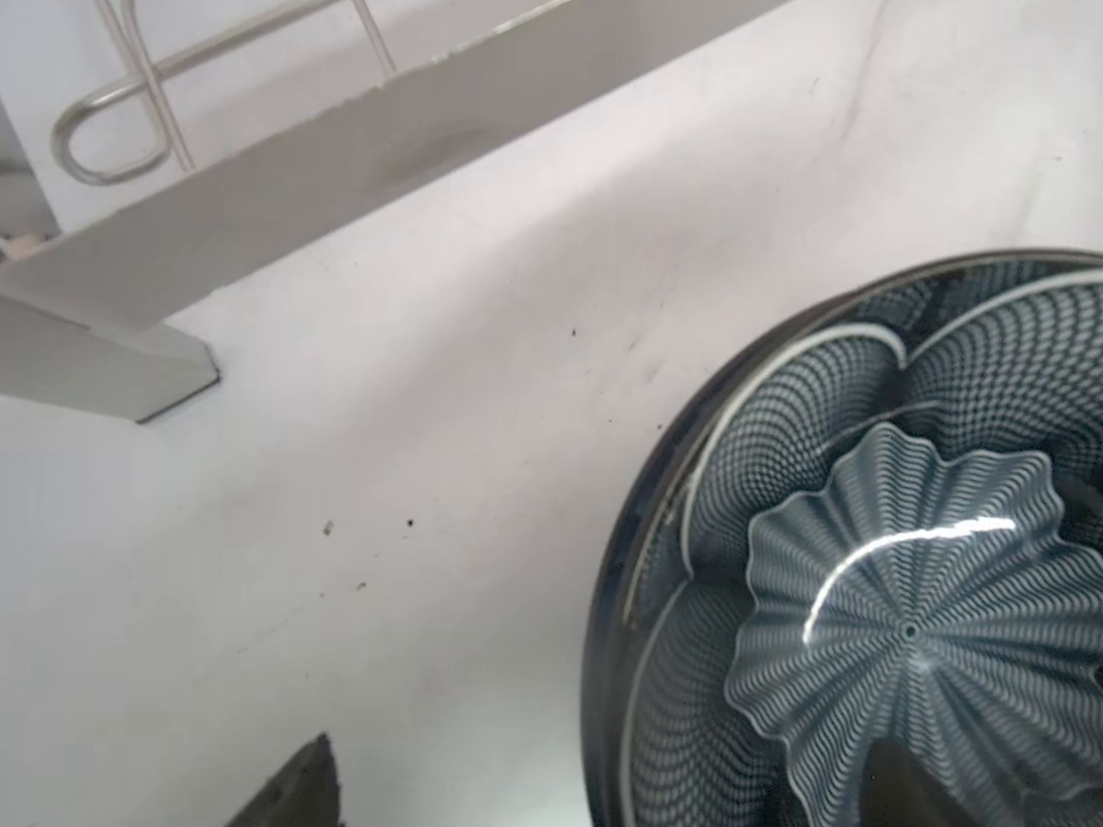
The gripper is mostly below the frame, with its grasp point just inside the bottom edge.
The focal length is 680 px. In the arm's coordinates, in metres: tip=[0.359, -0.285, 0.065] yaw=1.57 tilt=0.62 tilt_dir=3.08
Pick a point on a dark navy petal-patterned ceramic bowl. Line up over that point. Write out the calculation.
Dark navy petal-patterned ceramic bowl: pixel (1032, 523)
Going straight down, the gripper lands at: (596, 788)
Error right in the image ≈ 0.086 m
Error up in the image ≈ 0.033 m
Image right, in the arm's axes = (cos(yaw), sin(yaw)) = (cos(1.57), sin(1.57)) = (0.001, 1.000)
Image up, in the arm's axes = (-sin(yaw), cos(yaw)) = (-1.000, 0.001)
Move = error right · image right + error up · image up = 0.086 · (0.001, 1.000) + 0.033 · (-1.000, 0.001) = (-0.033, 0.086) m
Target = tip + move = (0.359, -0.285) + (-0.033, 0.086) = (0.326, -0.199) m
Length of the move = √((-0.033)² + 0.086²) = 0.092 m
Lined up to begin with (within 0.02 m)? 0.092 ≥ 0.02, so no
